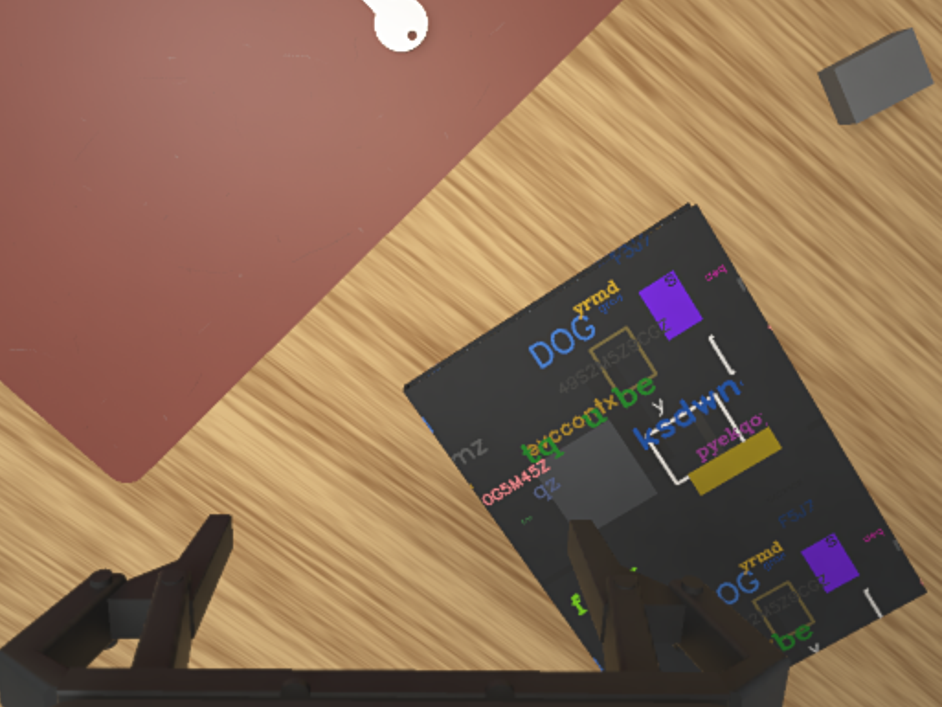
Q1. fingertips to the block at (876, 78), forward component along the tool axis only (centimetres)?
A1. Around 11 centimetres forward.

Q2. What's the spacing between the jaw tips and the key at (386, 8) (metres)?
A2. Estimated at 0.19 metres.

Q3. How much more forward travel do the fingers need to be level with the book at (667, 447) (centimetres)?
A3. The book at (667, 447) is 11 centimetres ahead.

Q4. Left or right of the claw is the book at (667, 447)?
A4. Right, I think.

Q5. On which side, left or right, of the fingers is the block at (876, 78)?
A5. I'd say right.

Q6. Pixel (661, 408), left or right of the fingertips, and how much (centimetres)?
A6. 11 centimetres to the right, approximately.

